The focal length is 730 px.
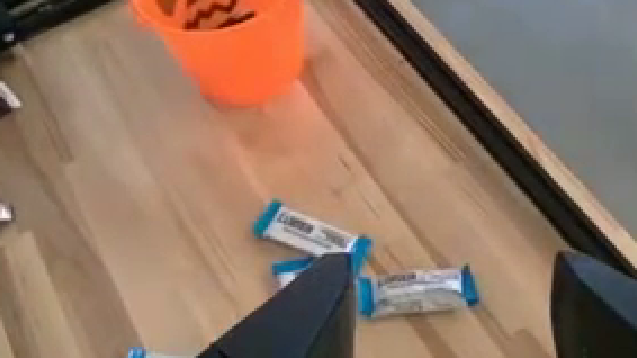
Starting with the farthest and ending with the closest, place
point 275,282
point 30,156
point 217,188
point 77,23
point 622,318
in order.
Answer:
1. point 77,23
2. point 30,156
3. point 217,188
4. point 275,282
5. point 622,318

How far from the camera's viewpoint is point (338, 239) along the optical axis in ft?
1.93

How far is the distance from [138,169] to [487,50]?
51.77 inches

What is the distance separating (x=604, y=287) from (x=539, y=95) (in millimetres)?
1704

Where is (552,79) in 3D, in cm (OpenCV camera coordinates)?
(57.1, -24.1, 172.1)

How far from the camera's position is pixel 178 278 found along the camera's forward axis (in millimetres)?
600

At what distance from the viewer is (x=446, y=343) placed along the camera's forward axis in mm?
538

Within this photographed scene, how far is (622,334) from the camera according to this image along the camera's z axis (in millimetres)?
77

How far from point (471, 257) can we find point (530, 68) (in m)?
1.29

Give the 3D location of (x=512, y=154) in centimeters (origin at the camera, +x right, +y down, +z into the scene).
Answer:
(16.5, -2.1, 60.5)

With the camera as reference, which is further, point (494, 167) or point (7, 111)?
point (7, 111)

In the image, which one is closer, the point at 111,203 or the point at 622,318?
the point at 622,318

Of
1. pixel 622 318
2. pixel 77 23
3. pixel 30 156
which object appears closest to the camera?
pixel 622 318

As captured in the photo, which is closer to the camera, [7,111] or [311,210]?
[311,210]

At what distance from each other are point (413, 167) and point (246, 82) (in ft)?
0.54

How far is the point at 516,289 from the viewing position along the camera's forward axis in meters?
0.55

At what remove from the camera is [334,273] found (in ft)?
0.32

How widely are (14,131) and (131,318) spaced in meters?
0.24

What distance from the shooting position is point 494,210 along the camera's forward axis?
589 mm

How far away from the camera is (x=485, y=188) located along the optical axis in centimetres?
60.1

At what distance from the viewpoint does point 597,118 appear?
1643 millimetres

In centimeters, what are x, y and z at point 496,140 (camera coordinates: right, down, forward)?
(15.4, -3.3, 61.4)

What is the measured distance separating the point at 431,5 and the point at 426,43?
1290mm
